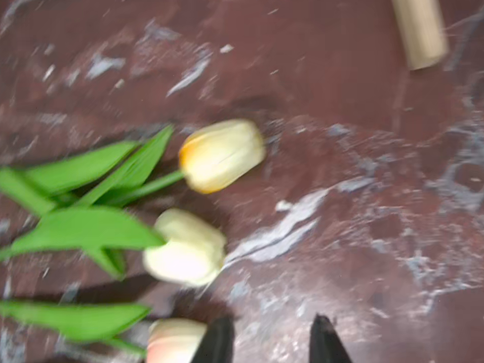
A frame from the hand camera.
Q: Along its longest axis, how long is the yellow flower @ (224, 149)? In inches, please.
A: 1.8 inches
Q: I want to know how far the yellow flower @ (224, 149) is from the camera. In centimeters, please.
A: 18.4 centimeters
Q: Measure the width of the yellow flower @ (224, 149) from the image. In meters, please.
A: 0.031 meters
